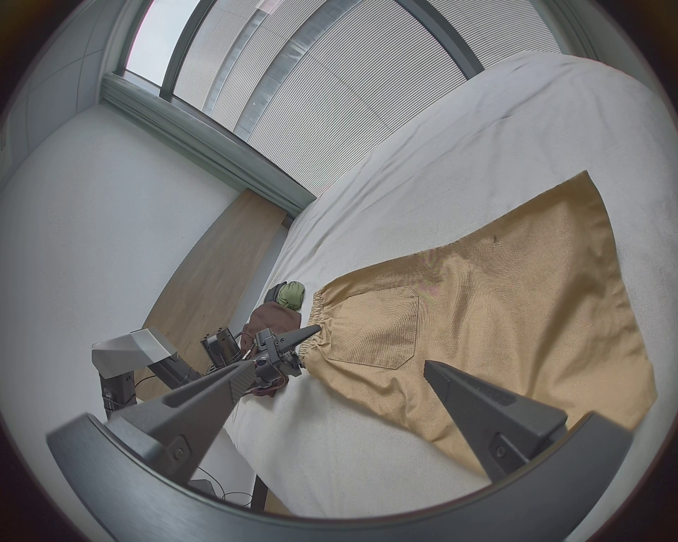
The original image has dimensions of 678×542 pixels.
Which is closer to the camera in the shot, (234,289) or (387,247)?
(387,247)

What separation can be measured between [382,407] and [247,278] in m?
1.049

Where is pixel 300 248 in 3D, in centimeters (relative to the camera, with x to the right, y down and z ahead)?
(-18.1, -10.8, 85.9)

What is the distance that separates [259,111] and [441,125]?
1175 millimetres

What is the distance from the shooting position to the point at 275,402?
1.259ft

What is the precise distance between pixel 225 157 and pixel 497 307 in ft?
5.168

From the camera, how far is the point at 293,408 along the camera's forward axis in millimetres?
327

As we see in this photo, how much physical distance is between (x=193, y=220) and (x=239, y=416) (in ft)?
3.811

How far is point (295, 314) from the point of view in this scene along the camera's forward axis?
528 millimetres

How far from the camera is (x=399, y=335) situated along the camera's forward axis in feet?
0.759

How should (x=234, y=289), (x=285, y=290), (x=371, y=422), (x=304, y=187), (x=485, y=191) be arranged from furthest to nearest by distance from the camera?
(x=304, y=187) > (x=234, y=289) > (x=285, y=290) > (x=485, y=191) > (x=371, y=422)

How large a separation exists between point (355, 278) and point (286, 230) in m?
1.194

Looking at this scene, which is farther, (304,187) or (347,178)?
(304,187)

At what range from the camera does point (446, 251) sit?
0.235 metres

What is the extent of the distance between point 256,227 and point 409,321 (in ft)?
4.091

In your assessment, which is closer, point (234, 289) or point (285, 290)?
point (285, 290)

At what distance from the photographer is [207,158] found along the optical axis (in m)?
1.050

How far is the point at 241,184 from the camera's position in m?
1.240

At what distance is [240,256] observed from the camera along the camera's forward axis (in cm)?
105.8

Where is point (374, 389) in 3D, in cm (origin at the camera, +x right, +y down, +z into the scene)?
(4.7, 15.3, 21.0)

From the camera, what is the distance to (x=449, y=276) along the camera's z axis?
221 mm

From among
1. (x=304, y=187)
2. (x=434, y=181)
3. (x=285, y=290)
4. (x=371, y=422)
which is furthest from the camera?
(x=304, y=187)

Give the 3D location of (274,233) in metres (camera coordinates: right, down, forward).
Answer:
(-0.465, -0.275, 1.288)
